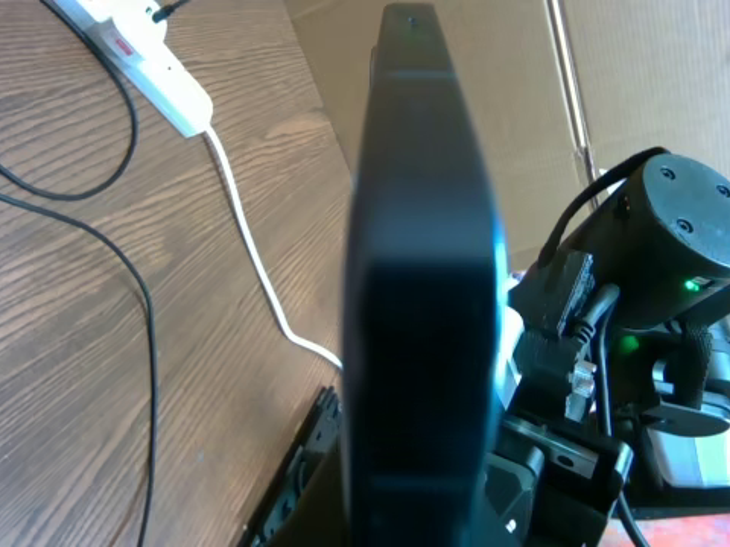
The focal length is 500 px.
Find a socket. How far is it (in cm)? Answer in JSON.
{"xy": [116, 23], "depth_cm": 46.3}
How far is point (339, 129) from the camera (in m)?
0.977
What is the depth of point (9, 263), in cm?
38.3
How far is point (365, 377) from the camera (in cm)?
4.9
